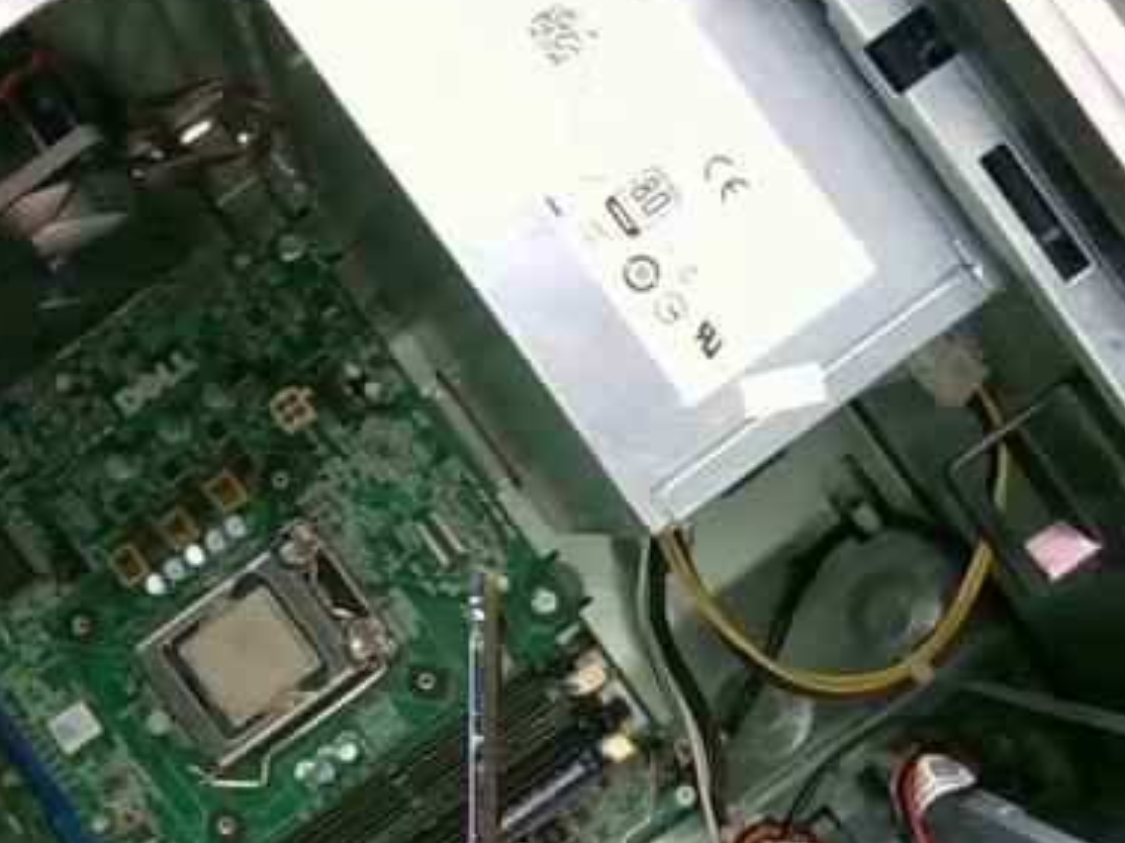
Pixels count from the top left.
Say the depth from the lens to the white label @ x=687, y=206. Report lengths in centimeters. Around 21.4 centimeters.
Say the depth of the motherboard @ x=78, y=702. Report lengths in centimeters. Around 35.6 centimeters.
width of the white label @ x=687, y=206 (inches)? Maybe 1.6 inches.
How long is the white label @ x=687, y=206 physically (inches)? 3.0 inches.
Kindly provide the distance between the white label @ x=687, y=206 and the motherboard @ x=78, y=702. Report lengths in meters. About 0.234 meters.
